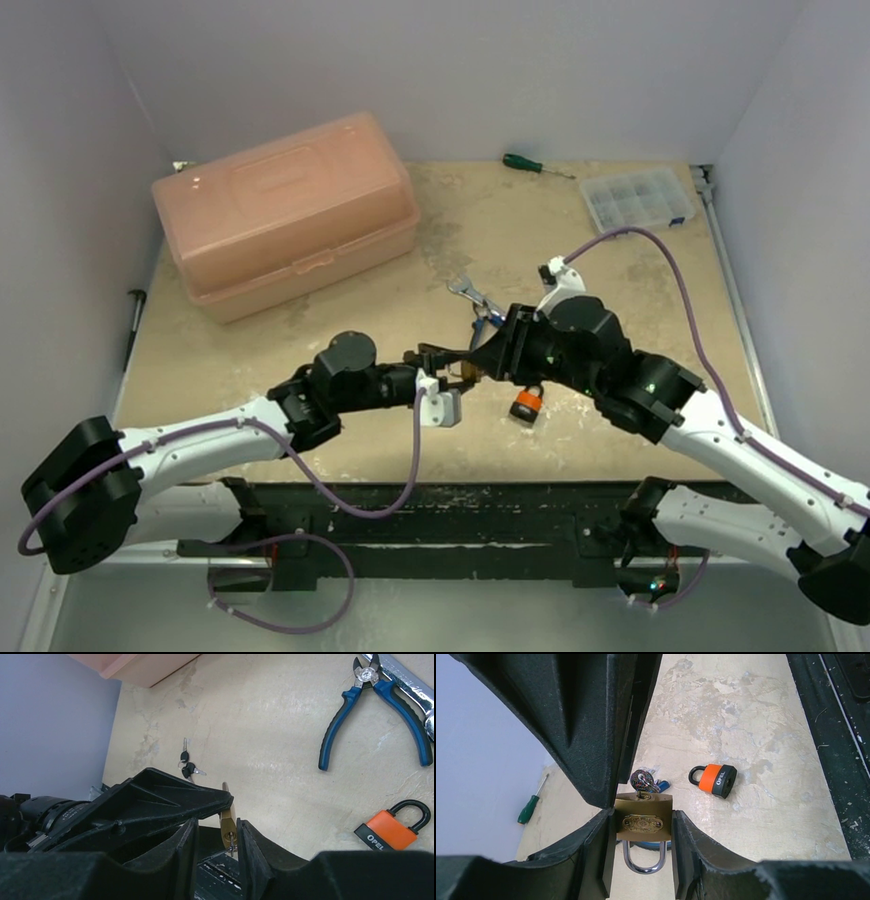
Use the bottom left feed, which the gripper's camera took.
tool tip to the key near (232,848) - 3.5 cm
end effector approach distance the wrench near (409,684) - 16.9 cm
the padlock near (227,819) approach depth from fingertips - 0.7 cm
